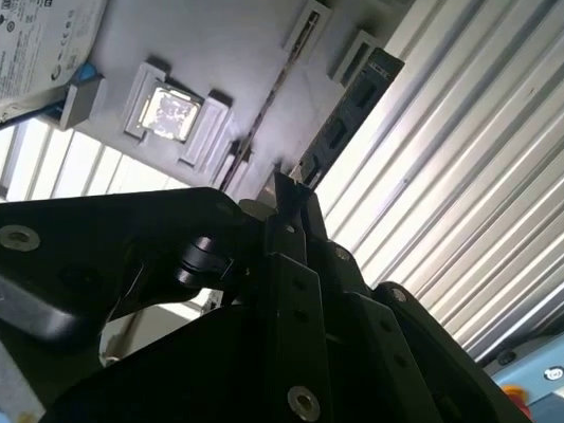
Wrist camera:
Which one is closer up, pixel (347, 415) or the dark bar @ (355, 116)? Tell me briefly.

Pixel (347, 415) is closer to the camera.

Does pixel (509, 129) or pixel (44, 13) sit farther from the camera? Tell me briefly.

Pixel (509, 129) is further.

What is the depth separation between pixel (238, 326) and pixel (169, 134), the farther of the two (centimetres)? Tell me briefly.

Around 21.4cm deeper.

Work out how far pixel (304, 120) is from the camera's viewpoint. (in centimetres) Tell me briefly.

Depth: 29.7cm.

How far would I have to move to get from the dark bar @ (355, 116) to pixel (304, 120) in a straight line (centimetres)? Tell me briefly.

Looks like 16.3cm.

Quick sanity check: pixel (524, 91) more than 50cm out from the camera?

no

